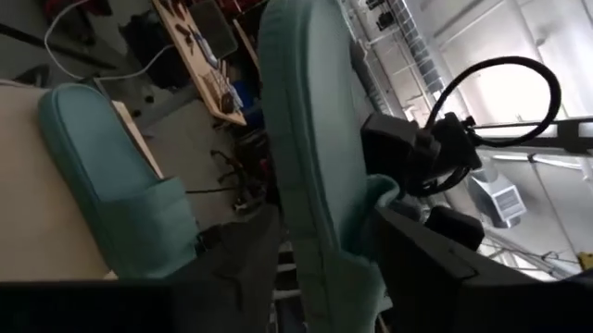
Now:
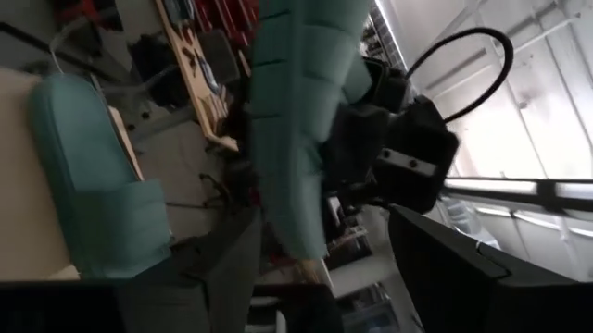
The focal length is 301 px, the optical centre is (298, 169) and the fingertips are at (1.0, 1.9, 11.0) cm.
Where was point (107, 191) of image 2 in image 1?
[132, 198]
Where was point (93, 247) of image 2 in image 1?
[127, 252]
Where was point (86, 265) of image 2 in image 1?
[123, 268]
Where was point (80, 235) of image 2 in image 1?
[112, 243]
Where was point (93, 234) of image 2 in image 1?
[125, 241]
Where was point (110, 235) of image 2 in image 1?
[142, 239]
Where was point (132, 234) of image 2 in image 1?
[162, 235]
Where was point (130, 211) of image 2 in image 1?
[156, 213]
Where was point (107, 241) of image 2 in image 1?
[140, 246]
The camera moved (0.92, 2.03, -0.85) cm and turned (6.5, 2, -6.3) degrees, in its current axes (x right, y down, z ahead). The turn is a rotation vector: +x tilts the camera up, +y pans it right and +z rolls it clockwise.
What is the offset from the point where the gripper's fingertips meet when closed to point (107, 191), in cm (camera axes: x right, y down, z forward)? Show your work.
In image 1: (132, 198)
Lens distortion: small
Without the rotation = (132, 198) rotated by (-6.5, -2, 6.3) degrees = (111, 214)
Parallax in y = 214 − 191 = 23 px
Pixels from centre = 214 − 169 = 45 px
Depth = (focal length × move down − pixels from centre × move ahead) / parallax = (301 × 2.03 − 45 × (-0.85)) / 23 = (611.03 − (-38.25)) / 23 = 649.28 / 23 = 28.2 cm
Right of the camera = (x − centre x) × depth / focal length = (107 − 298) × 28.2 / 301 = -17.9 cm
Down from the camera = (y − centre y) × depth / focal length = (191 − 169) × 28.2 / 301 = 2.1 cm
From the fingertips = (right, down, depth) − fingertips = (-17.9, 2.1, 28.2) − (1.0, 1.9, 11.0) = (-18.9, 0.2, 17.2) cm
Is that point where the fingertips would close? no
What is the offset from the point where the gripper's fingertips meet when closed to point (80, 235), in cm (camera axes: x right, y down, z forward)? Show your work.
In image 1: (112, 243)
Lens distortion: small
Without the rotation = (112, 243) rotated by (-6.5, -2, 6.3) degrees = (81, 260)
Parallax in y = 260 − 235 = 25 px
Pixels from centre = 260 − 169 = 91 px
Depth = (focal length × move down − pixels from centre × move ahead) / parallax = (301 × 2.03 − 91 × (-0.85)) / 25 = (611.03 − (-77.35)) / 25 = 688.38 / 25 = 27.5 cm
Right of the camera ≈ -20.2 cm
Down from the camera ≈ 6.1 cm
From the fingertips = (right, down, depth) − fingertips = (-20.2, 6.1, 27.5) − (1.0, 1.9, 11.0) = (-21.2, 4.2, 16.5) cm
Is that point where the fingertips would close? no
